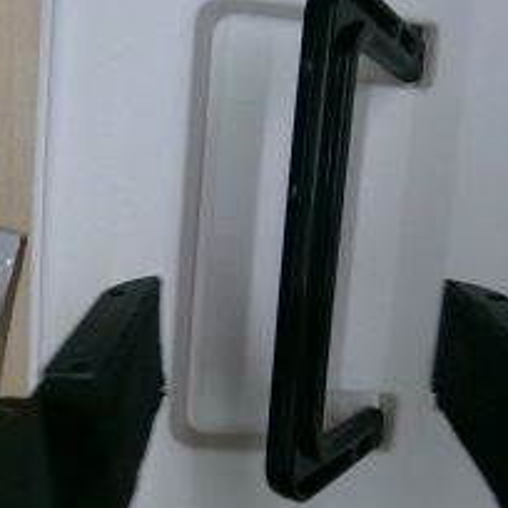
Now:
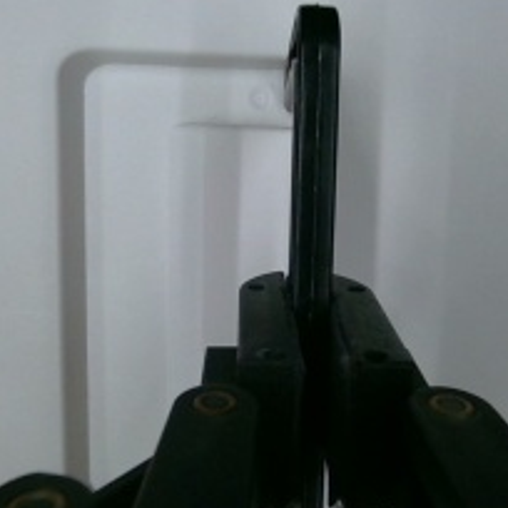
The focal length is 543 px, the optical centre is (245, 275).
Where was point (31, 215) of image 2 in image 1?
[128, 155]
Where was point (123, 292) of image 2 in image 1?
[216, 241]
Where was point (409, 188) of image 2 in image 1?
[506, 154]
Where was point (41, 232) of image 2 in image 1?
[137, 174]
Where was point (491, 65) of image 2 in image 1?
out of view
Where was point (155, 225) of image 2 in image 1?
[257, 174]
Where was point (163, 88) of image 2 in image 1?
[277, 33]
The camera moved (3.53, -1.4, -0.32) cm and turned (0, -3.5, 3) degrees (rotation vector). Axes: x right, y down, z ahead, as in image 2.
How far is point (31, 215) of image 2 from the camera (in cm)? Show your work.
Same point in image 1: (128, 155)
Lens distortion: small
With the camera's turn undone = (128, 155) rotated by (0, 3.5, -3) degrees = (156, 162)
Disparity in x = 156 - 31 = 125 px
Pixels from centre = 156 - 245 = -89 px
Depth = (focal length · move right - pixels from centre · move ahead) / disparity = (543 · 3.53 - (-89) · (-0.32)) / 125 = (1916.79 - 28.48) / 125 = 1888.31 / 125 = 15.1 cm
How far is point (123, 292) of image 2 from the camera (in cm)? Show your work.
Same point in image 1: (216, 241)
Lens distortion: small
With the camera's turn undone = (216, 241) rotated by (0, 3.5, -3) degrees = (247, 242)
Disparity in x = 247 - 123 = 124 px
Pixels from centre = 247 - 245 = 2 px
Depth = (focal length · move right - pixels from centre · move ahead) / disparity = (543 · 3.53 - 2 · (-0.32)) / 124 = (1916.79 - (-0.64)) / 124 = 1917.43 / 124 = 15.5 cm
